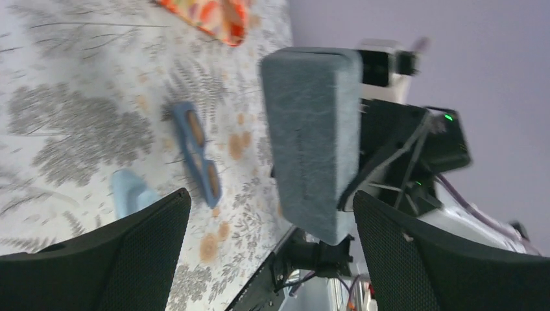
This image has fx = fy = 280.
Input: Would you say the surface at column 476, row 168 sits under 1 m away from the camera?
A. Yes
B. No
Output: A
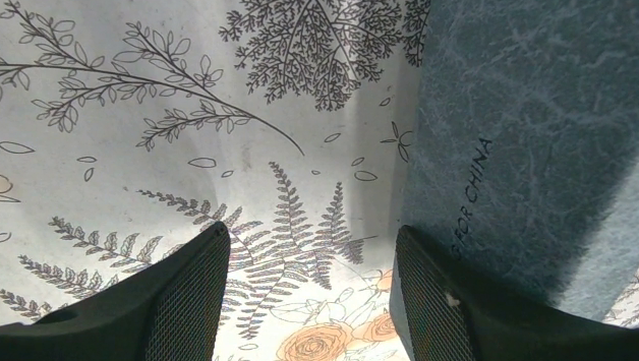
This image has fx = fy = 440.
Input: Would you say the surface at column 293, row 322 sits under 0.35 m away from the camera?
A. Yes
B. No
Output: A
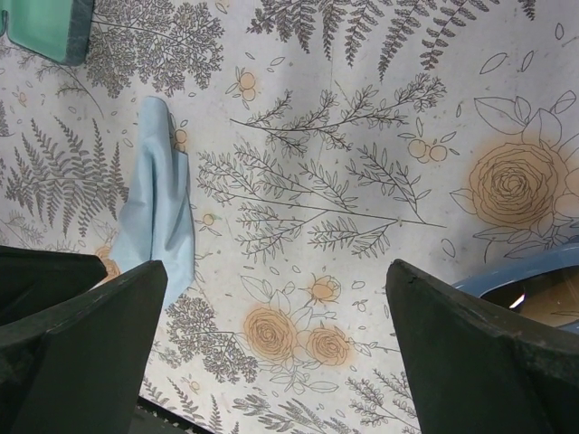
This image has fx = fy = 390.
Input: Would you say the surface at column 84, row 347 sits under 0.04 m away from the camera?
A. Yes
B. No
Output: B
